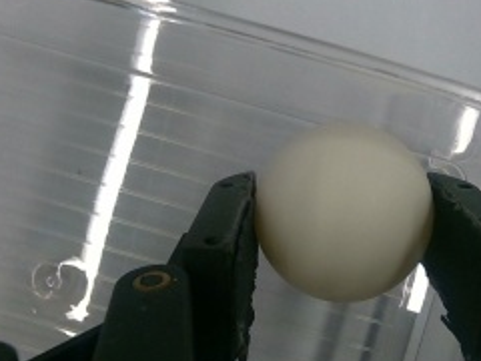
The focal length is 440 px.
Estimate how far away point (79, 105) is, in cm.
15.2
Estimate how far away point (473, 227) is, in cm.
7.0
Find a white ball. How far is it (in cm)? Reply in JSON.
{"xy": [341, 195], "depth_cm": 7.4}
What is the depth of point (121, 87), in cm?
15.2
